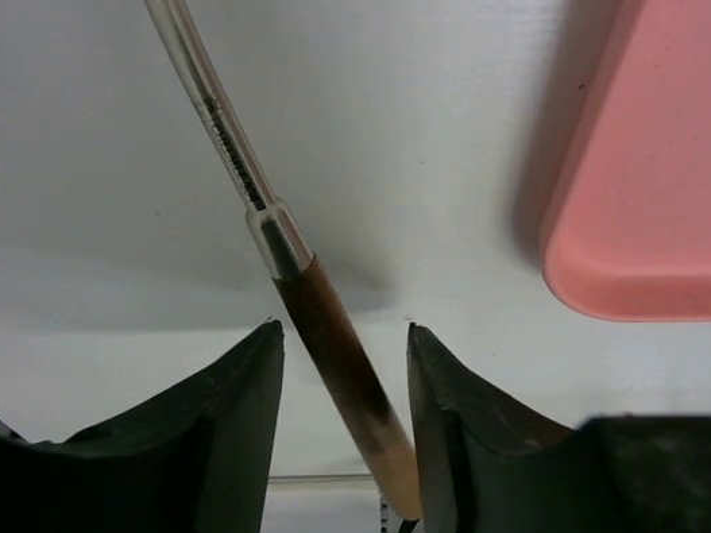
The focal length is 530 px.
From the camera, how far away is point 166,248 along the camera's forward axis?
0.482 feet

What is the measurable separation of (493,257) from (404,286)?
2.8cm

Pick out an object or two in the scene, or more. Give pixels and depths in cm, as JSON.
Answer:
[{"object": "tray", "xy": [687, 149], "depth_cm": 11.9}]

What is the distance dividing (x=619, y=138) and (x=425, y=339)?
6.5 centimetres

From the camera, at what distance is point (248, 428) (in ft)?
0.342

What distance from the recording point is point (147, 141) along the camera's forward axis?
0.393 ft

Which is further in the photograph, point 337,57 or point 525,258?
point 525,258

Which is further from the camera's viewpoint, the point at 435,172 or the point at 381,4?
the point at 435,172

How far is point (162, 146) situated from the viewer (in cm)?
12.1

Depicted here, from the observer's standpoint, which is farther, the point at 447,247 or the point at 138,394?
the point at 138,394

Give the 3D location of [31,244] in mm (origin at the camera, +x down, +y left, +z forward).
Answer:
(-6, 88, 145)

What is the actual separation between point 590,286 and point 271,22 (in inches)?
4.36

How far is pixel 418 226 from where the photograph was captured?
0.459 ft

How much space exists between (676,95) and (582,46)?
0.025m

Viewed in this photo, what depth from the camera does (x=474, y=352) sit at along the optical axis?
18.8cm

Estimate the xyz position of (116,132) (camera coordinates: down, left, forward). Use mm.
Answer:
(-30, 53, 118)

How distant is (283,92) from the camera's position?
11.1cm

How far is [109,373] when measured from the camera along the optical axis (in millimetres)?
198
